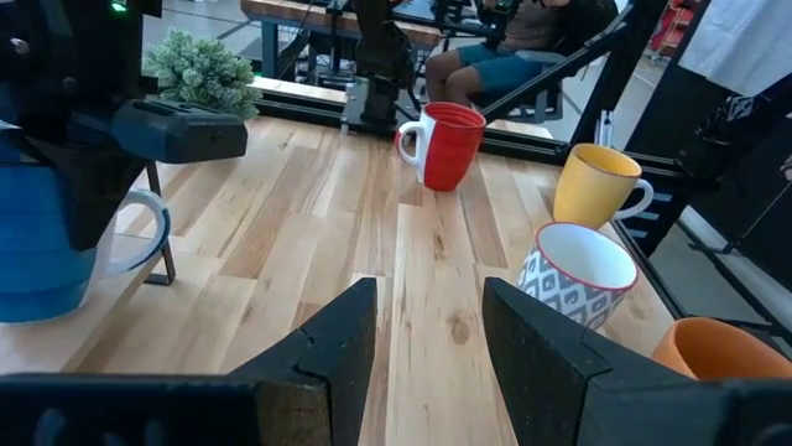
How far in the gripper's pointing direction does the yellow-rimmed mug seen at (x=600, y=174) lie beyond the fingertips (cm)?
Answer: 37.9 cm
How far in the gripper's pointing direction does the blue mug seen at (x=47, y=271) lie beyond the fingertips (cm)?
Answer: 10.7 cm
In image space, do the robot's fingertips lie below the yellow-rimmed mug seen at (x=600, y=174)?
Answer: Yes
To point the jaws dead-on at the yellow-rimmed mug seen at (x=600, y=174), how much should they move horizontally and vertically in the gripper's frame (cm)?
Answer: Right 23.3 cm; down 5.0 cm
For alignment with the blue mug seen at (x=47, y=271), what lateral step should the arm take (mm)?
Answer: Left 212 mm
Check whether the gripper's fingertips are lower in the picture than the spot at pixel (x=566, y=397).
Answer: No
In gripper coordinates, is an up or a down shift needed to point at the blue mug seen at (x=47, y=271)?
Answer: Down
